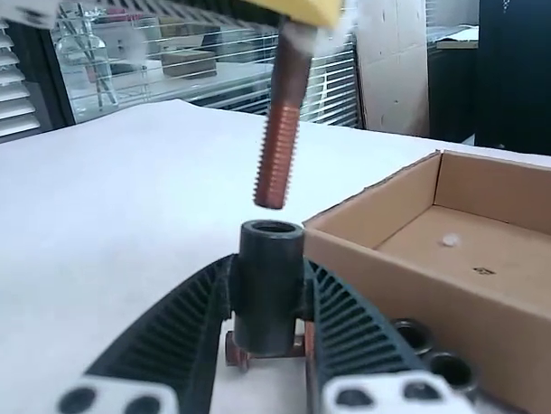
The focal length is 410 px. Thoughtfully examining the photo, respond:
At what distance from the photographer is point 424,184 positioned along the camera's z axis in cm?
27.8

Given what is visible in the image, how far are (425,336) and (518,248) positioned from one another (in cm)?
12.9

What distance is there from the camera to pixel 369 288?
177 millimetres

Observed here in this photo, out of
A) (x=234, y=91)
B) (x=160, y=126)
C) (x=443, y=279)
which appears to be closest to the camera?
(x=443, y=279)

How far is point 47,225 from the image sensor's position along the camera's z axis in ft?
1.08

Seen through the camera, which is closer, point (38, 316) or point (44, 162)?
point (38, 316)

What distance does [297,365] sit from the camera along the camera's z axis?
7.34 inches

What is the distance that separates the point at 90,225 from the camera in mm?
325

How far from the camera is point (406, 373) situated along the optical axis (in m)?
0.08

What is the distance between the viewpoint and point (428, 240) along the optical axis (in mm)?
258

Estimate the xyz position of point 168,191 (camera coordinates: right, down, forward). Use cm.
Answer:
(-9.8, -1.5, 37.5)

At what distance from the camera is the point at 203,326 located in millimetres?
95

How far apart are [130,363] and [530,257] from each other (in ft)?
0.76

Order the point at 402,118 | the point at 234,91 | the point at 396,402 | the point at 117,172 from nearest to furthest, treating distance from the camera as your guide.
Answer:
the point at 396,402
the point at 117,172
the point at 234,91
the point at 402,118

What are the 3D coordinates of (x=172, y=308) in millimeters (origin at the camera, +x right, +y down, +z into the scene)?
(-25, 25, 100)

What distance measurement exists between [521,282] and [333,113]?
2.940 ft

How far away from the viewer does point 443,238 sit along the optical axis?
0.850 feet

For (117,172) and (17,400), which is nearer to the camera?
(17,400)

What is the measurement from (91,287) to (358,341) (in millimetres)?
208

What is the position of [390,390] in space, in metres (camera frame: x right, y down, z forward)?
(0.021, 0.033, 0.073)

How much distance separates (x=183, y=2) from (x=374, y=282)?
0.13 m

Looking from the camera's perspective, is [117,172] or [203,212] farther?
[117,172]

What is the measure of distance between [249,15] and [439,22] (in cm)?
151.4
